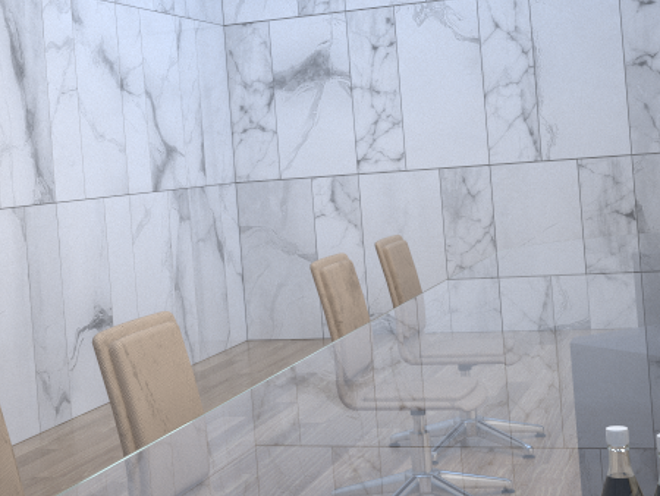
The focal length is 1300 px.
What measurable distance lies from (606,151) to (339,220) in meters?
2.04

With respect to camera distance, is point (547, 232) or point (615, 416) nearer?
point (615, 416)

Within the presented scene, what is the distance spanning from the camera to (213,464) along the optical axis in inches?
96.2

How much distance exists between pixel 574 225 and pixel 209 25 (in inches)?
122

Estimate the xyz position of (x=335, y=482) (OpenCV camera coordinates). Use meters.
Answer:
(0.01, 0.40, 2.26)

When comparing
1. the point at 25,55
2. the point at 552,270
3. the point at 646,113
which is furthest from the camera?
the point at 646,113

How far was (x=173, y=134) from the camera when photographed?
9.12 meters

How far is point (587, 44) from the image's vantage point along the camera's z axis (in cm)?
944

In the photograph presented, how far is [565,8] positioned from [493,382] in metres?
6.79

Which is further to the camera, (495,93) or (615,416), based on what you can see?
(495,93)

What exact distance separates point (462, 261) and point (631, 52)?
194 cm

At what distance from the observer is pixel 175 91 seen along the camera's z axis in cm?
917

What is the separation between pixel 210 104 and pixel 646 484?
7.95m

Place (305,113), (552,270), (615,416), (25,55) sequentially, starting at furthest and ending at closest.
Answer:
(305,113) → (25,55) → (552,270) → (615,416)

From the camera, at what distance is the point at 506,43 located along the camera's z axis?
9.59m

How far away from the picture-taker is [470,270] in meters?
5.96

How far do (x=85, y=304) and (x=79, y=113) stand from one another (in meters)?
1.15

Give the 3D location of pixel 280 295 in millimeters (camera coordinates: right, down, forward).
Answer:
(-388, 370, 10244)

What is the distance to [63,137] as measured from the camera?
7523 mm

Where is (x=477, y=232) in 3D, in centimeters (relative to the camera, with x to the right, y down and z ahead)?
(108, -12, 978)

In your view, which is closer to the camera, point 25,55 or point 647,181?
point 25,55

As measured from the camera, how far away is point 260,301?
10297 mm

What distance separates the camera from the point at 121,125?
27.2 ft
